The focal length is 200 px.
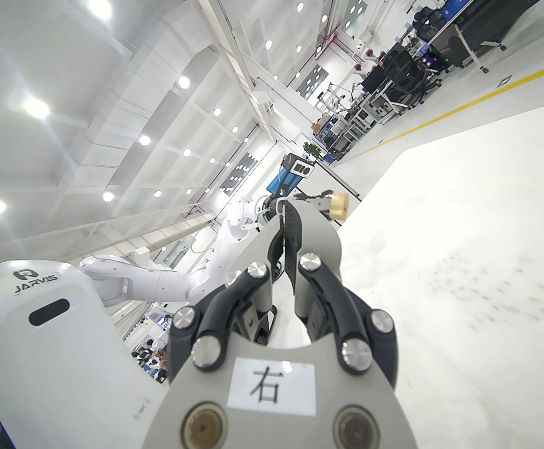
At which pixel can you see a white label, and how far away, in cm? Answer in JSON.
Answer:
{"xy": [272, 386], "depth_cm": 5.0}

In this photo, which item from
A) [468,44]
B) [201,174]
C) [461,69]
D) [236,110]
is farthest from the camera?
[201,174]

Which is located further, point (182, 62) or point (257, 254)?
point (182, 62)

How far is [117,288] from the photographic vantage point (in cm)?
49.1

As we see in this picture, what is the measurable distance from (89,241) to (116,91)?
2975 millimetres

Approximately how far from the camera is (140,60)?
252.3cm

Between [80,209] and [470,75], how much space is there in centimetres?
616.2

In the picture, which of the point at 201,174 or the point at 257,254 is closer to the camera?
the point at 257,254

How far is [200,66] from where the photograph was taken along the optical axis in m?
3.40

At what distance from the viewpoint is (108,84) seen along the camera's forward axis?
2.47 m

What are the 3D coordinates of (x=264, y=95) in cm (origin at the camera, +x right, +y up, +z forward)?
(-25.8, 267.2, 452.7)

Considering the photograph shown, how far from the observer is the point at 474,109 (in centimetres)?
183.3

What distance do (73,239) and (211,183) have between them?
144.70 inches

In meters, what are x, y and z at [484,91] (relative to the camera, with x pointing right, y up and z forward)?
(2.052, 1.213, 1.853)

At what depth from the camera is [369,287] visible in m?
0.37

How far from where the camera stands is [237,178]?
6343 mm

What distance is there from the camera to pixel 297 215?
11.0 cm

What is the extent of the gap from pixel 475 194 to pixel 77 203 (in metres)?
4.58
